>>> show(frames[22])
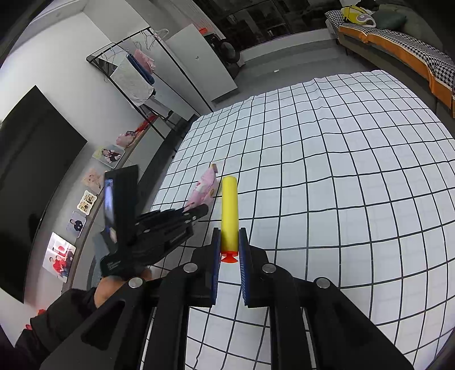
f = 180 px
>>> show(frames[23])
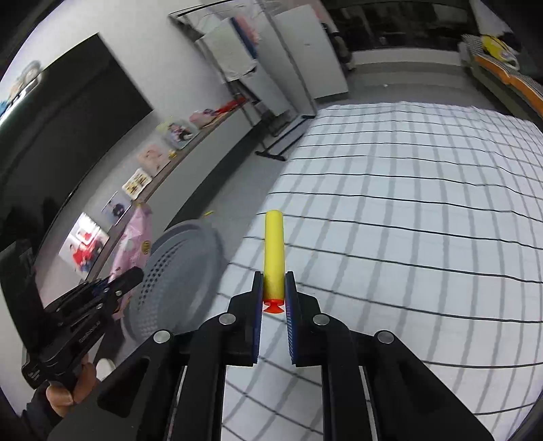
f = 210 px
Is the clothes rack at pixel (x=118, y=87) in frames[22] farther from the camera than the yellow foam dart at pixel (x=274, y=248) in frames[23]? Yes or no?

yes

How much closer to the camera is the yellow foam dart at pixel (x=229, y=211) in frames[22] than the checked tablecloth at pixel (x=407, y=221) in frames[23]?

8.3 centimetres

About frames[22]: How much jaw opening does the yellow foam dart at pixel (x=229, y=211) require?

1.3 centimetres

